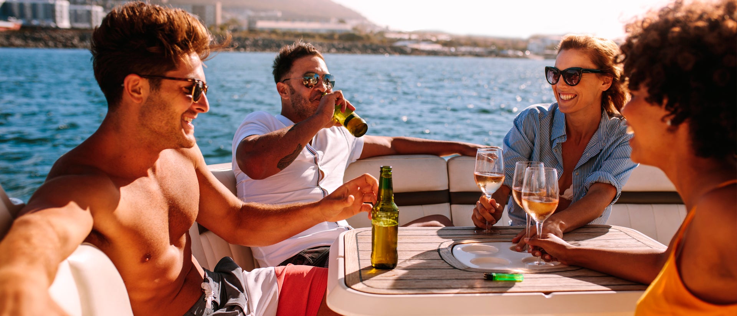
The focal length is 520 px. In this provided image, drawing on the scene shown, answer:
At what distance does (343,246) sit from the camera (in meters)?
1.74

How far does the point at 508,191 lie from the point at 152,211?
5.21ft

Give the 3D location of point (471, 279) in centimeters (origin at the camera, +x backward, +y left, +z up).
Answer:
(-148, -29, -35)

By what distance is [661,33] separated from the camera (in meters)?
1.20

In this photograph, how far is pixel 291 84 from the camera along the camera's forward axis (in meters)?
2.93

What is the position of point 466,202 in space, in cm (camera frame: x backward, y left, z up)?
(-345, -65, -30)

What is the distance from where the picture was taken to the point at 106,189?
136 centimetres

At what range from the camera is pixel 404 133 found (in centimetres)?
1800

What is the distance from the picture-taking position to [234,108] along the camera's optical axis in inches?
904

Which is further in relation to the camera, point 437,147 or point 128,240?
point 437,147

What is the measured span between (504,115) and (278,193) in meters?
21.7

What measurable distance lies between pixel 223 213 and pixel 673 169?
60.0 inches

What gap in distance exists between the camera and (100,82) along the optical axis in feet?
5.05

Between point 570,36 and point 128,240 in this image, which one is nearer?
point 128,240

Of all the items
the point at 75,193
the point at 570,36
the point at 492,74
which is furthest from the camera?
the point at 492,74

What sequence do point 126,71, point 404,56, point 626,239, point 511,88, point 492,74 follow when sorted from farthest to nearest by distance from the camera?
1. point 404,56
2. point 492,74
3. point 511,88
4. point 626,239
5. point 126,71

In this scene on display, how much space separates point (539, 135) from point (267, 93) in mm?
25557

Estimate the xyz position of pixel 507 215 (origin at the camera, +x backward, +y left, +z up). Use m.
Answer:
(-3.31, -0.89, -0.36)

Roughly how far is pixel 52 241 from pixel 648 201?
11.0 feet

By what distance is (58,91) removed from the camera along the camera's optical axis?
2727cm

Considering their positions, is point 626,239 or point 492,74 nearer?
point 626,239

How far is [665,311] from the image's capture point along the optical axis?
3.75ft

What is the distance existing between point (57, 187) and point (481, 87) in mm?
34530
